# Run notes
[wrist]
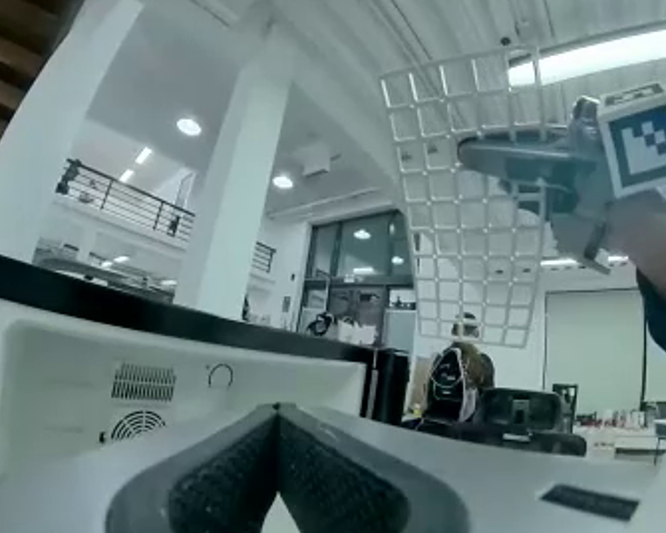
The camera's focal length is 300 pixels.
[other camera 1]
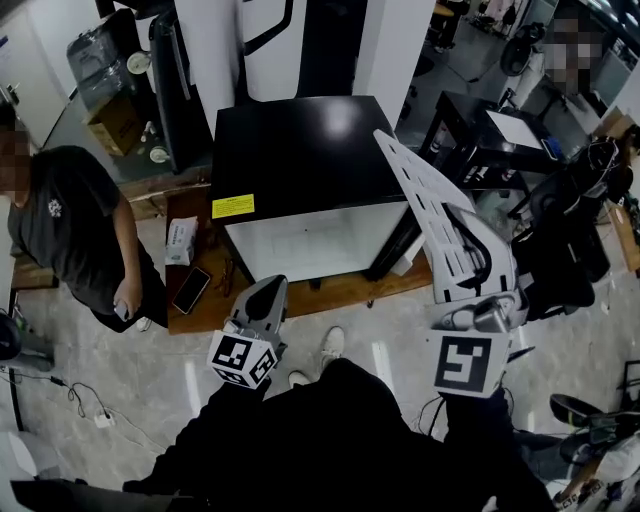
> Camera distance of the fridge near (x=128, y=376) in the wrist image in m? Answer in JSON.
{"value_m": 0.316}
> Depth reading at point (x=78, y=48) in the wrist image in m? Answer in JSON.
{"value_m": 0.811}
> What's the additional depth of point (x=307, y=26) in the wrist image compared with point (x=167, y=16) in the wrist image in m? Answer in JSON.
{"value_m": 0.374}
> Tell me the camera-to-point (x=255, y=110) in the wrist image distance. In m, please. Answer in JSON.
{"value_m": 1.316}
